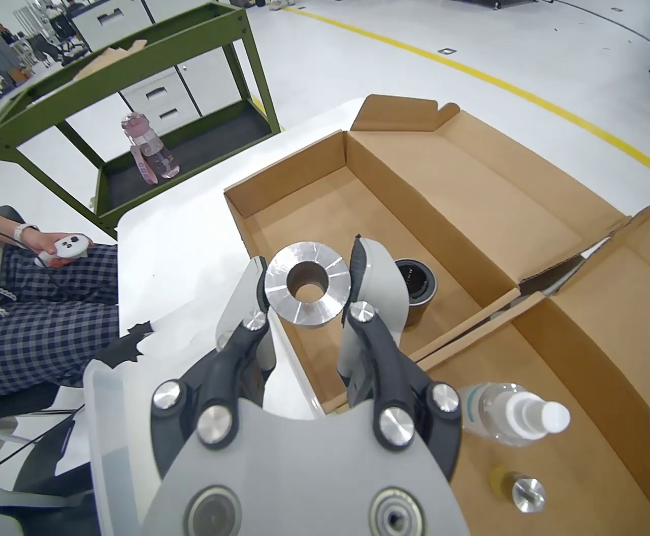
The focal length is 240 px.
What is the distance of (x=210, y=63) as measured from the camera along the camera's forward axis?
1.56 metres

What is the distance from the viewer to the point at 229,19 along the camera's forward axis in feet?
1.76

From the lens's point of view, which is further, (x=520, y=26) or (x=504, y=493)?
(x=520, y=26)

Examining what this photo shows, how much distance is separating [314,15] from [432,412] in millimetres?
4208

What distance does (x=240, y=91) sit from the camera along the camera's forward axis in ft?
3.31

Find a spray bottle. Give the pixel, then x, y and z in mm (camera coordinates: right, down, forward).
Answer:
[508, 413], at (113, 94, 133)

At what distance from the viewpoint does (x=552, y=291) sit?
0.653 feet

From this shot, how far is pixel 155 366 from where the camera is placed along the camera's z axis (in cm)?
31.3

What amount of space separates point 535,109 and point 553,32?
1501mm

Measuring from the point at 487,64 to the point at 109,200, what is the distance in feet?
8.25

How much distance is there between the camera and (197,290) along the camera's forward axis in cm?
36.5

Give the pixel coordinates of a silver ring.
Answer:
[327,299]

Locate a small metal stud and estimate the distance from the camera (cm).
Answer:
(528, 492), 15.4 cm

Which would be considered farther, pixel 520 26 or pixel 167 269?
pixel 520 26

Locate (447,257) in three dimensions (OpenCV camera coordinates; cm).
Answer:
(15.6, 0.2, 28.7)

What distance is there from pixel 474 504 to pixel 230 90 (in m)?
2.23

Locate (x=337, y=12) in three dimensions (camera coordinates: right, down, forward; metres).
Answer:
(0.245, -3.006, 2.833)

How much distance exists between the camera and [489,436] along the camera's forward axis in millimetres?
152

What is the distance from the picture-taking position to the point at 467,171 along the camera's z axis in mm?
356

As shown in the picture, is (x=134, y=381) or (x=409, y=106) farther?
(x=409, y=106)
